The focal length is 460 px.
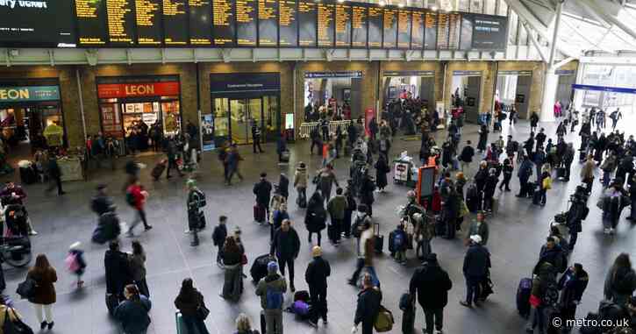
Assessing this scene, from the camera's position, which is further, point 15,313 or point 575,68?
point 575,68

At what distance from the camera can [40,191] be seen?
48.7 feet

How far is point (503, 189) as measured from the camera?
1562 centimetres

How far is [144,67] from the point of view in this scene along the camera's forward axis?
19.2 metres

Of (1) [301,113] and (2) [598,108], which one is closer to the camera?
(1) [301,113]

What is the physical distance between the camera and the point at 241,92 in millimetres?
21828

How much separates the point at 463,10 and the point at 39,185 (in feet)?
86.2

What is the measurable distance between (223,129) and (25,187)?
8679 millimetres

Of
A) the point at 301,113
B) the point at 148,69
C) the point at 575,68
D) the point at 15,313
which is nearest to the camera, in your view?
the point at 15,313

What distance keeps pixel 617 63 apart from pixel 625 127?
4.91m

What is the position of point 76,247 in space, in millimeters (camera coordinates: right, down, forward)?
(-4392, 1469, 8375)

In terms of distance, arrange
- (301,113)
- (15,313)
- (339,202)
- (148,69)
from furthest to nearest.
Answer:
1. (301,113)
2. (148,69)
3. (339,202)
4. (15,313)

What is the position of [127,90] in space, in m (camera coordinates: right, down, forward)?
(-7.95, -3.19, 19.20)

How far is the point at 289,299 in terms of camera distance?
844 cm

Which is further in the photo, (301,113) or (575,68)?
(575,68)

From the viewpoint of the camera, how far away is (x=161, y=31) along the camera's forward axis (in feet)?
57.7

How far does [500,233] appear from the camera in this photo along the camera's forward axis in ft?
38.7

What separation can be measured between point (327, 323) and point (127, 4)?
14.2m

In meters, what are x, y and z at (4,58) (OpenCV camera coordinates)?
(-10.31, -3.58, 15.14)

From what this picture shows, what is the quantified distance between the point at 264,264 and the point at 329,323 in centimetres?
154

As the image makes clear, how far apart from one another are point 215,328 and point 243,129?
15861 millimetres

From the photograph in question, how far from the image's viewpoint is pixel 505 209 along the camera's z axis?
13750mm

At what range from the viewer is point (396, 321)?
7793 mm
